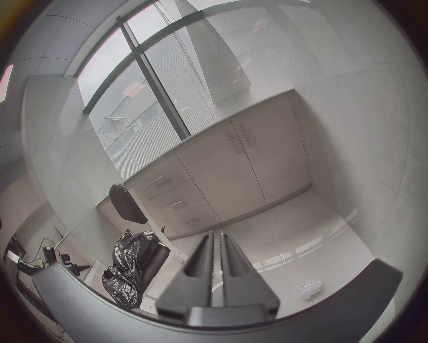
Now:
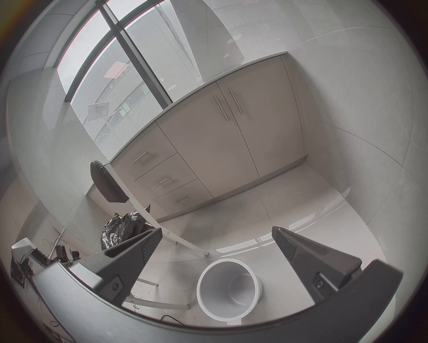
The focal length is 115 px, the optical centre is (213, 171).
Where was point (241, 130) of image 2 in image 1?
[250, 161]
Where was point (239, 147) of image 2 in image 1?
[249, 176]
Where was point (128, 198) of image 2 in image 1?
[147, 220]
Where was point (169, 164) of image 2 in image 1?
[183, 189]
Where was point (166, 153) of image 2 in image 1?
[181, 179]
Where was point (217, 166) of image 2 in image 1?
[227, 193]
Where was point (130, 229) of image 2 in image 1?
[145, 247]
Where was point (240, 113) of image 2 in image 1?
[250, 147]
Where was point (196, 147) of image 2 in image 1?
[209, 175]
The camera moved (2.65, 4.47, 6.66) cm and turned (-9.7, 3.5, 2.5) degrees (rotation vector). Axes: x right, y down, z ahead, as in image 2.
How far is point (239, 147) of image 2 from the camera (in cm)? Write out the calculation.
In image 1: (249, 176)
Lens distortion: small
Without the rotation = (249, 176) rotated by (9.7, -3.5, -2.5) degrees = (241, 155)
Disparity in y = 155 - 147 = 8 px, too small to triangulate
Depth ≈ 66.5 cm
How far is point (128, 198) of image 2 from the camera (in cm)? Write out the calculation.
In image 1: (147, 220)
Lens distortion: too large to triangulate
Depth ≈ 36.1 cm
